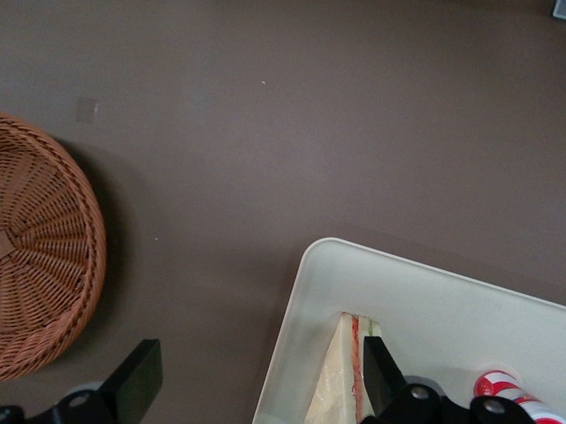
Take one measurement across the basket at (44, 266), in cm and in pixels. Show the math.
Real size ≈ 23.2 cm
Edge pixels: (53, 140), (53, 359)
Apparent size = 359 − 140 = 219 px
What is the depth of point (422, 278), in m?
0.388
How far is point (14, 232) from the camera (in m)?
0.402
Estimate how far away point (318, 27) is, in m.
0.389
